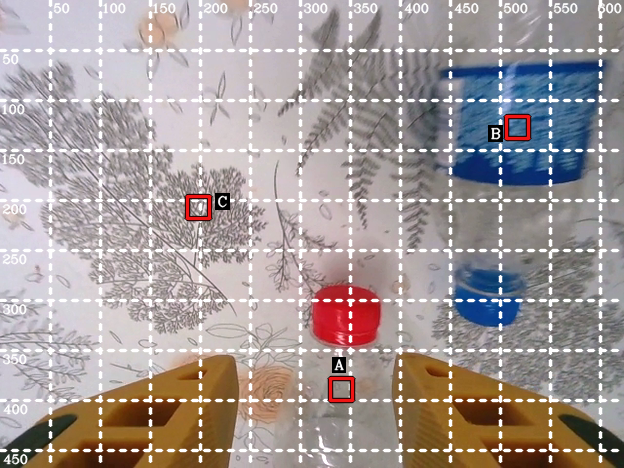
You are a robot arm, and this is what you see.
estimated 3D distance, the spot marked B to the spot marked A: 162 mm.
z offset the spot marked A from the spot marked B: 86 mm.
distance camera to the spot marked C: 177 mm.
